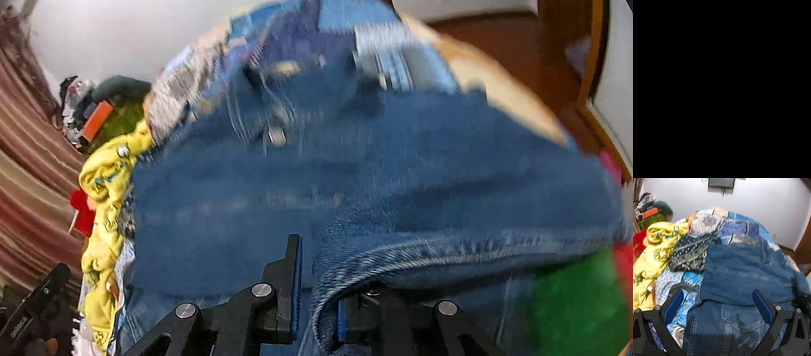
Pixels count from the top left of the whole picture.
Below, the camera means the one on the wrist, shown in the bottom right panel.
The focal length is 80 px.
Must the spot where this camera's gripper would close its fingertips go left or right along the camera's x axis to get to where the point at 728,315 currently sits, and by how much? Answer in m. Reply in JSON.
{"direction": "right", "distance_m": 0.022}

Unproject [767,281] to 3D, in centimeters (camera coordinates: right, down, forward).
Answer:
(16.1, 5.2, 26.2)

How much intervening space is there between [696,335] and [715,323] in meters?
0.052

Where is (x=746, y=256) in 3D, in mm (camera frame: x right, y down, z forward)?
(92, -37, 303)

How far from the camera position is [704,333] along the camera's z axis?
0.125 m

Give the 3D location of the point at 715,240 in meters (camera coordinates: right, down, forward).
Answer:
(-0.028, -0.111, 0.338)

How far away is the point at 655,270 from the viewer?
10.56 inches

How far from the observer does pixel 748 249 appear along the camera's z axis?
1.005 ft

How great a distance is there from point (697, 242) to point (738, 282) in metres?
0.263

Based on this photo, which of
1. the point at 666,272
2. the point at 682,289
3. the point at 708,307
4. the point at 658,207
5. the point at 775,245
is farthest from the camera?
the point at 658,207

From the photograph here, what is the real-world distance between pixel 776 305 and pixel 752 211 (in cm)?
150.7

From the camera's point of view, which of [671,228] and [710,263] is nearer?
[710,263]

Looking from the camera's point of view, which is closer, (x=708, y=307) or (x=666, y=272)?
(x=708, y=307)

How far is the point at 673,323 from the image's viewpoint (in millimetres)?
164

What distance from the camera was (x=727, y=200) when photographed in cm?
105.4

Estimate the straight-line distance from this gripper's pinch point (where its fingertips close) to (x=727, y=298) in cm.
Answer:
9.3

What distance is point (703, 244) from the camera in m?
0.357

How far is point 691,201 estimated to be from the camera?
3.395 ft

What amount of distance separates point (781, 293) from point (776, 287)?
0.033 meters

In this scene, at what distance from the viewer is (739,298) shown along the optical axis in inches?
8.27

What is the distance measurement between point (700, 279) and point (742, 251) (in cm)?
18.5

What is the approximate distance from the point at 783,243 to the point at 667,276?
223.7 cm

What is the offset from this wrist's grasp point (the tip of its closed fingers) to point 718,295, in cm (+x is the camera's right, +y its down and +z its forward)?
(-0.2, 4.2, 8.1)

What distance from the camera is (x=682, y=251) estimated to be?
0.323 m

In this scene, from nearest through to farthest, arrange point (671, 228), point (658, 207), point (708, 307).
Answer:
point (708, 307) → point (671, 228) → point (658, 207)

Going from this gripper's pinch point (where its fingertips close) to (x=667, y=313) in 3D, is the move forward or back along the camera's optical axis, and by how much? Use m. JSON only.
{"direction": "back", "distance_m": 0.073}

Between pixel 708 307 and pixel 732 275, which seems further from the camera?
pixel 732 275
